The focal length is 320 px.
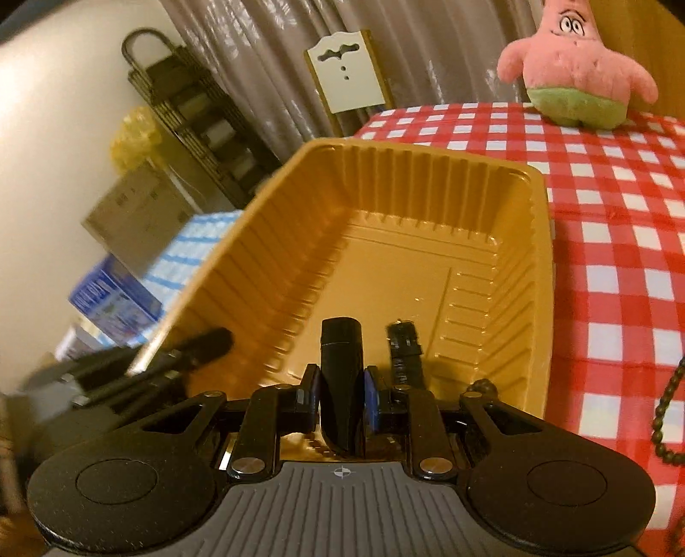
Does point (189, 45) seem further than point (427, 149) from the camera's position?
Yes

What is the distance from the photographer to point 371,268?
0.849 ft

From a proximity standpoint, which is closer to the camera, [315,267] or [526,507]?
[526,507]

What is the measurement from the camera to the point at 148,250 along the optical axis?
49.73 inches

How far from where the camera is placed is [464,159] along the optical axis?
0.228 metres

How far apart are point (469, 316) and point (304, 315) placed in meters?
0.123

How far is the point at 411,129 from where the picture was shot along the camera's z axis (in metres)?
0.457

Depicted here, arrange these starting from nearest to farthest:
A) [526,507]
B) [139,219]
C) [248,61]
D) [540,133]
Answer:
1. [526,507]
2. [540,133]
3. [139,219]
4. [248,61]

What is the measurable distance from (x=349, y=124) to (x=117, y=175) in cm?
135.0

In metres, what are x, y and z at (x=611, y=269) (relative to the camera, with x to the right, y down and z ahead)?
(0.211, -0.021, 0.184)

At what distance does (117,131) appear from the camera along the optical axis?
4.201ft

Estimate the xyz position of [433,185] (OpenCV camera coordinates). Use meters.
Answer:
(0.078, -0.094, 0.255)

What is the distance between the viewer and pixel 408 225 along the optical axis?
0.280 meters

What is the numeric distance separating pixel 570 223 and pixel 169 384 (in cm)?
32.4

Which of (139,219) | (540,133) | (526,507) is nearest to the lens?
(526,507)

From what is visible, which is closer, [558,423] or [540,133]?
[558,423]

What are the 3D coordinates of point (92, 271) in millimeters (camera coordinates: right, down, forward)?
(-809, -80, 808)

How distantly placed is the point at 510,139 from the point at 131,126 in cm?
180.7

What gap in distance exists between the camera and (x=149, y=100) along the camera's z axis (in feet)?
4.541

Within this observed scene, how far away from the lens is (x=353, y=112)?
1.417 m

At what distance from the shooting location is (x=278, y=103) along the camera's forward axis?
162.3 cm

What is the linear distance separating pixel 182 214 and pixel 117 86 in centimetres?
103.5

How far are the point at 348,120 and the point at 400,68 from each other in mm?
406
